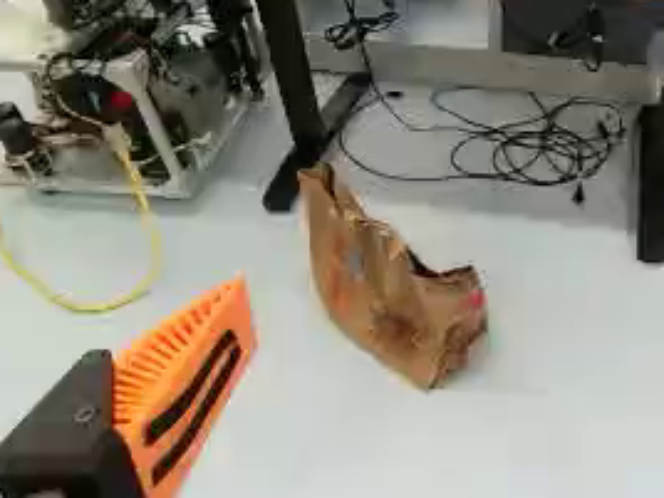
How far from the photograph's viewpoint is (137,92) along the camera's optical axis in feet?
4.124

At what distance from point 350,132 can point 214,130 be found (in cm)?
33.9

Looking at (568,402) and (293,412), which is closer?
(568,402)

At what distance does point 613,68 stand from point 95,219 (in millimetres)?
1358

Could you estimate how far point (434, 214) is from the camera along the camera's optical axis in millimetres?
1382

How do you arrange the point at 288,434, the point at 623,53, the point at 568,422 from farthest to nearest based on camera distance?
the point at 623,53 > the point at 288,434 > the point at 568,422

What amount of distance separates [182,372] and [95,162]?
61.58 inches

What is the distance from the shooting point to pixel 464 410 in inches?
41.36

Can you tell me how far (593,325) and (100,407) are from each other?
3.627 feet

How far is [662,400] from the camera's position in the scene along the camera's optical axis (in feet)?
3.174

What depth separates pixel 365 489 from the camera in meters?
1.006

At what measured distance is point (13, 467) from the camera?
0.132 metres

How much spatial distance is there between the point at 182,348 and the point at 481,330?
90.4 centimetres

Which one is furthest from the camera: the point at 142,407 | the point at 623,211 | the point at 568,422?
the point at 623,211

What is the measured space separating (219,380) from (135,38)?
126.8 cm

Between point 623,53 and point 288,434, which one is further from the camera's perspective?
point 623,53

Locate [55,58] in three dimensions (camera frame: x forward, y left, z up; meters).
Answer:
(1.258, 0.507, 0.367)

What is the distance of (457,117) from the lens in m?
1.615

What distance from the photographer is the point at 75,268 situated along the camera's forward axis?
1470 mm

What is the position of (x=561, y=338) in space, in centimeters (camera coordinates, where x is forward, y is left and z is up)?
(109.5, -43.2, -17.6)

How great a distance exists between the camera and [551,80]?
1.582 m

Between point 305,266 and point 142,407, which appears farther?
point 305,266

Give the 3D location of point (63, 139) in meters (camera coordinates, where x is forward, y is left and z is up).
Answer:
(1.634, 0.629, 0.273)
